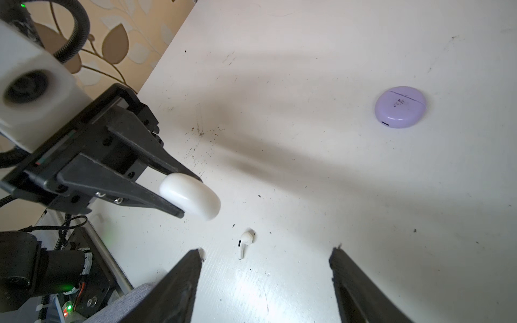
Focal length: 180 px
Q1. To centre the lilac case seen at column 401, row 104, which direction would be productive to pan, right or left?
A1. right

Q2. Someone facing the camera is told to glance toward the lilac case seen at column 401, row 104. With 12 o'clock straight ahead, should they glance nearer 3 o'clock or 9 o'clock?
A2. 9 o'clock

